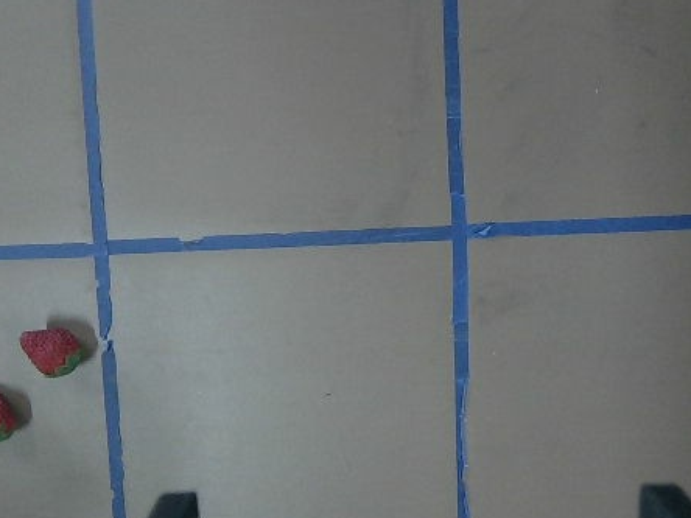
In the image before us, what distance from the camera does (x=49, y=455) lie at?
1.690 ft

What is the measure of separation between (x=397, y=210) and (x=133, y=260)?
183mm

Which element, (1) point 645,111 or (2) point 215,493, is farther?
(2) point 215,493

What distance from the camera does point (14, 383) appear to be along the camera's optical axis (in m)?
0.510

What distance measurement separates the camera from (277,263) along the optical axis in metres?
0.492

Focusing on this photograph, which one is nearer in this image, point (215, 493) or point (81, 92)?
point (81, 92)

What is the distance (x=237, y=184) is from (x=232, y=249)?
4.4cm

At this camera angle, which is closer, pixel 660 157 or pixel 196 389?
pixel 660 157

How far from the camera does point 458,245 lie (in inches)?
19.11

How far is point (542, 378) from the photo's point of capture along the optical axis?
1.622 ft

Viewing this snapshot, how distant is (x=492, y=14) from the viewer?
466 millimetres

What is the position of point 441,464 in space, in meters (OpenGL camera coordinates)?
(0.067, -0.143, -0.505)

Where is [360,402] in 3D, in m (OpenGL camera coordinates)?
(0.010, -0.099, -0.501)

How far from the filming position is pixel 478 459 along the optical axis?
1.650 ft

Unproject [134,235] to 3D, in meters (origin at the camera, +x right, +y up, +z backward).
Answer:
(-0.143, 0.016, -0.493)

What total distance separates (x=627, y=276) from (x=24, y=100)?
422mm

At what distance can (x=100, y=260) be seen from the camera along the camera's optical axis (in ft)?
1.629

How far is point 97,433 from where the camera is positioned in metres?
0.512

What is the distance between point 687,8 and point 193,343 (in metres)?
0.395

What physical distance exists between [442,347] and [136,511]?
24.6 cm

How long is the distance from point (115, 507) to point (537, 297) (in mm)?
330
